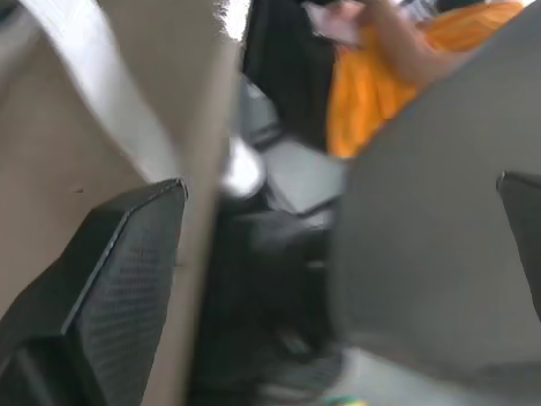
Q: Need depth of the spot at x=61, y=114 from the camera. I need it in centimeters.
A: About 15.6 centimeters.
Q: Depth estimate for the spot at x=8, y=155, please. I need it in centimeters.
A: About 14.2 centimeters.
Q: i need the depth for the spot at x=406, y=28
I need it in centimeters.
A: About 86.2 centimeters.
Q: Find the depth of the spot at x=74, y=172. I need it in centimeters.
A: About 15.4 centimeters.
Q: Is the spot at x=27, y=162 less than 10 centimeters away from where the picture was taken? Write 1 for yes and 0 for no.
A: 0
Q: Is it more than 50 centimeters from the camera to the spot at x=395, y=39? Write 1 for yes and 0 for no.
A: 1
